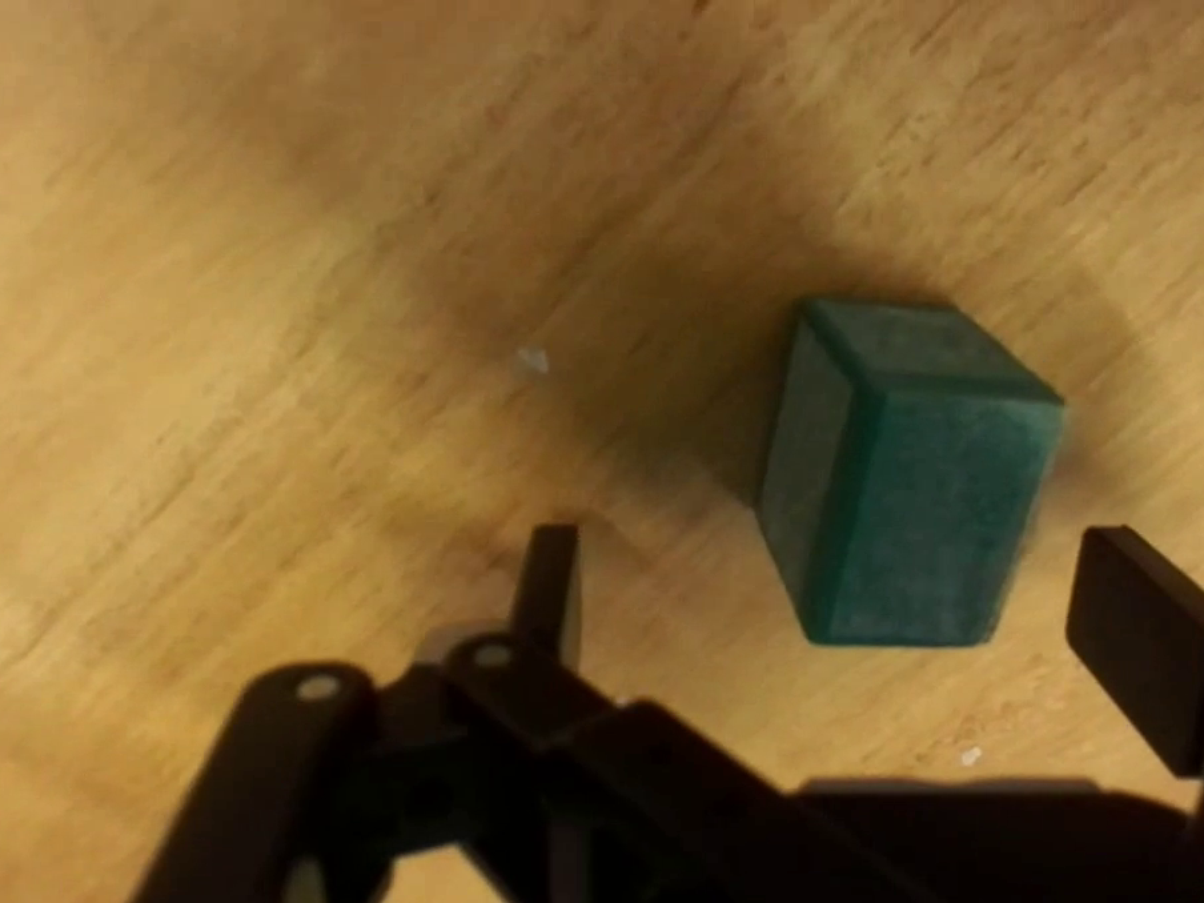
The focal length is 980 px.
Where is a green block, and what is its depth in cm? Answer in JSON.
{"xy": [938, 518], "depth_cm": 13.0}
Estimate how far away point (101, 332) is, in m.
0.139
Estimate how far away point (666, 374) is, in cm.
15.4
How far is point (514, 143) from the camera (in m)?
0.134
